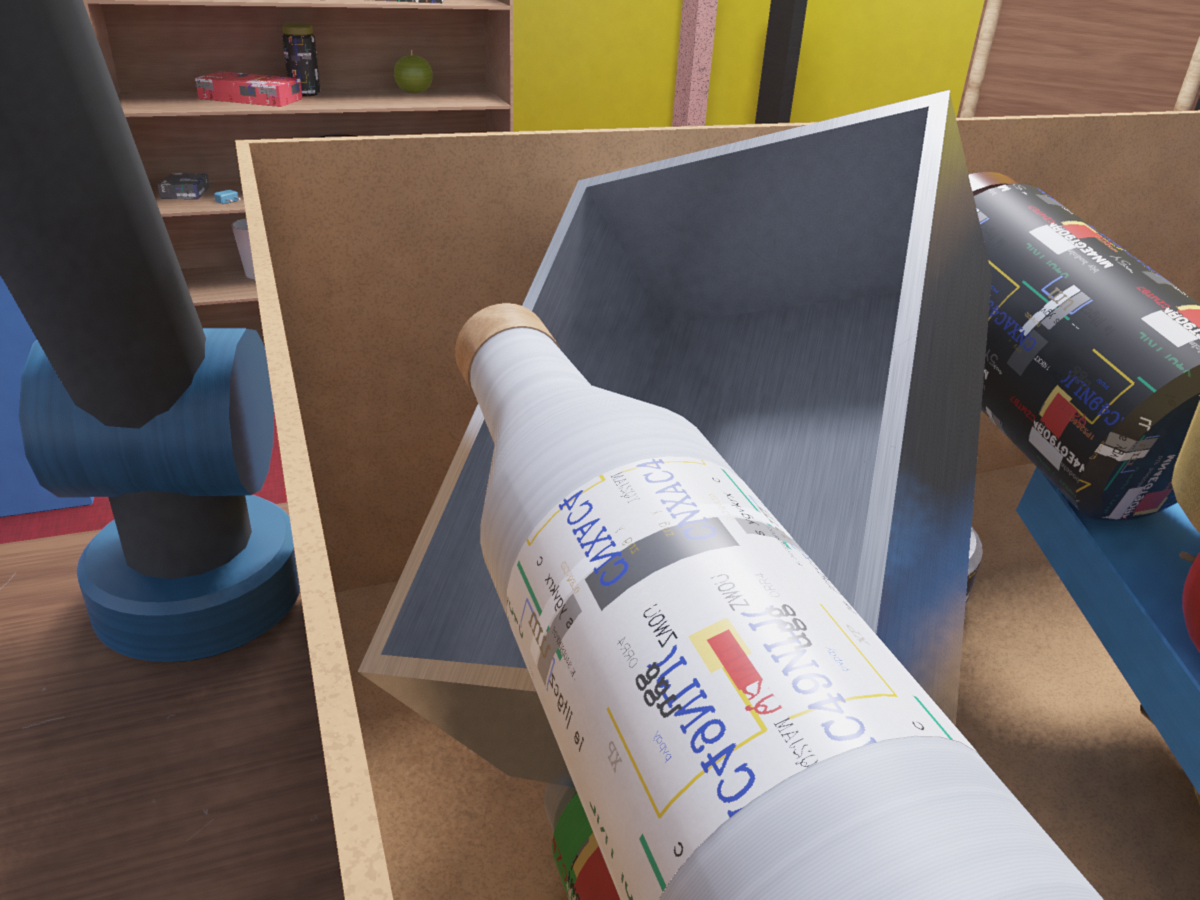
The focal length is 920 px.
How far off is the bottle at x=717, y=666 from whoever took this picture in centimetres? 14.0
How far off is point x=874, y=808 from whoever took this picture in centimetres? 11.7
How far off is point x=765, y=295 from whoever took this picture in centimetres? 37.5
